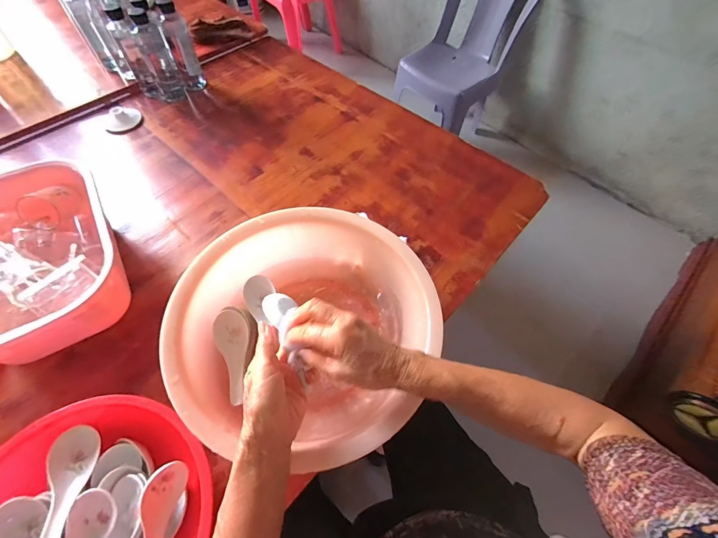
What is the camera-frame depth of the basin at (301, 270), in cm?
44.8
